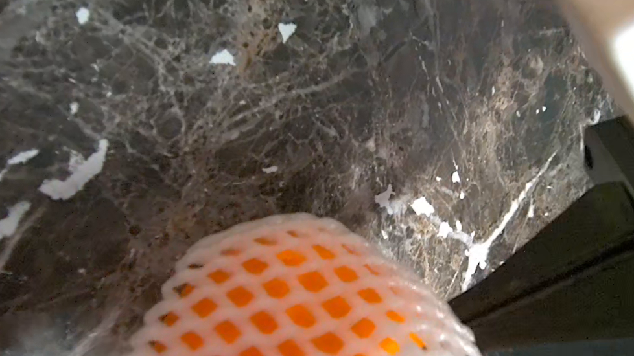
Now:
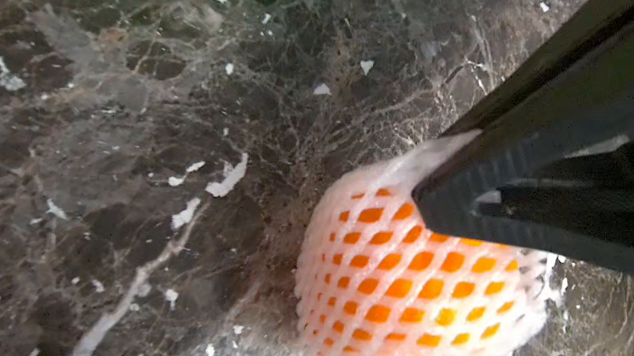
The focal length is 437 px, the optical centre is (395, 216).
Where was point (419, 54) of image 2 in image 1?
[355, 21]
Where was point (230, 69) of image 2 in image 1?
[84, 16]
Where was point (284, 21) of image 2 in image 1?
out of view
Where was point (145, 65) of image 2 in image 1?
out of view
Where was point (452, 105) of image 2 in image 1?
[388, 90]
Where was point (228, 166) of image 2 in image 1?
[76, 157]
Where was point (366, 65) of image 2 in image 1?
[286, 30]
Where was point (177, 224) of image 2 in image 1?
out of view
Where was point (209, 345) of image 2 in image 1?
out of view
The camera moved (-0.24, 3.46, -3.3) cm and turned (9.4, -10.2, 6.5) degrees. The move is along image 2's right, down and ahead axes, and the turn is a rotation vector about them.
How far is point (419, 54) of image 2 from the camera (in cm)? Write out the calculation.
Same point in image 1: (355, 21)
Lens distortion: small, but non-square pixels can throw off triangulation
Depth by eye ≈ 23.3 cm
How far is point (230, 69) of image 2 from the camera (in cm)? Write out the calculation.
Same point in image 1: (84, 16)
Lens distortion: small, but non-square pixels can throw off triangulation
Depth by eye ≈ 18.3 cm
